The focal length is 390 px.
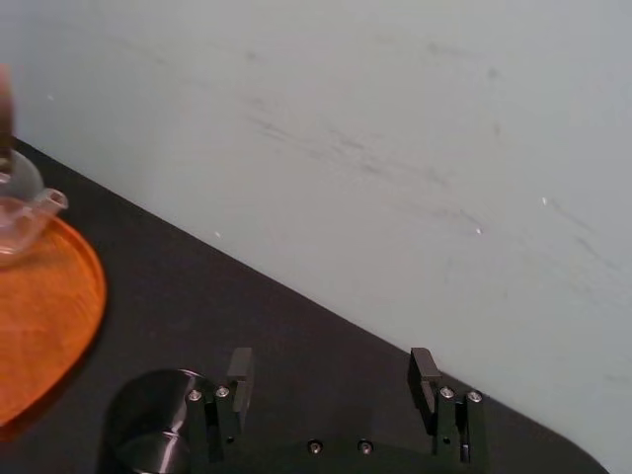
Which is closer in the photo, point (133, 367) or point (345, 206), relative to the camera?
point (133, 367)

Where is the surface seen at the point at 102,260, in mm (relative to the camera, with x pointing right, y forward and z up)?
(-214, 383, -17)

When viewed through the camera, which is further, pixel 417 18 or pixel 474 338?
pixel 474 338

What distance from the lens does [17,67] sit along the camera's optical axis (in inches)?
20.35

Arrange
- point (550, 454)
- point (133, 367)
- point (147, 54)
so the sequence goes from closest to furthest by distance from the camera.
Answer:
point (133, 367) < point (550, 454) < point (147, 54)

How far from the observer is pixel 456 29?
33.3 centimetres

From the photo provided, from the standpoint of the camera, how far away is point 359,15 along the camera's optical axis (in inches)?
14.03

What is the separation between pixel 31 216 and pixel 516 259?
420 millimetres

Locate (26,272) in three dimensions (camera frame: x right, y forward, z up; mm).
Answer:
(-248, 327, -25)

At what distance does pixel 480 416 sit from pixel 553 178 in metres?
0.273

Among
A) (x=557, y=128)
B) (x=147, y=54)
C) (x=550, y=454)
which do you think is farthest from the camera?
(x=147, y=54)

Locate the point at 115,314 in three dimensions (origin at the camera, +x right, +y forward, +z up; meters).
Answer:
(-0.172, 0.327, -0.061)

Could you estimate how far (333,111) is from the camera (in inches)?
15.38

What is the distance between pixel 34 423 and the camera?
231mm

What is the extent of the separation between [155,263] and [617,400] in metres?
0.485

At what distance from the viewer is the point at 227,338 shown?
1.149ft

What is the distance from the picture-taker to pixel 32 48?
49.8cm

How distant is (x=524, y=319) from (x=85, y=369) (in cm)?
38.7

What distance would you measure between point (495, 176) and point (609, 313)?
6.55 inches

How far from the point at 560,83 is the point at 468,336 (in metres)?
0.252

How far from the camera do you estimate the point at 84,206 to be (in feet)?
1.494

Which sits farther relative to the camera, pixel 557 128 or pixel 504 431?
pixel 504 431

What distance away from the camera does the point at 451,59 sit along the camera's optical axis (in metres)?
0.341
